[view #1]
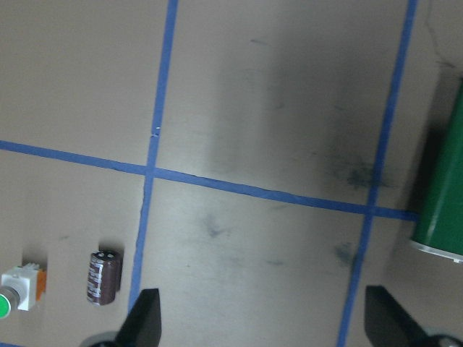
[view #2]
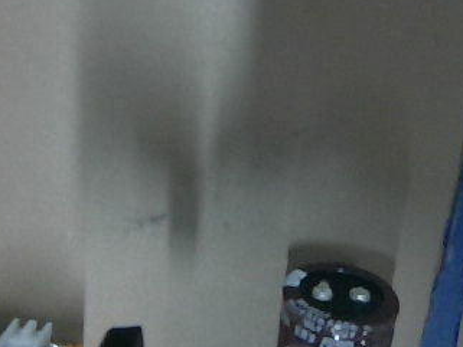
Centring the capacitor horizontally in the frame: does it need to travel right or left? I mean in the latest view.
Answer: Left
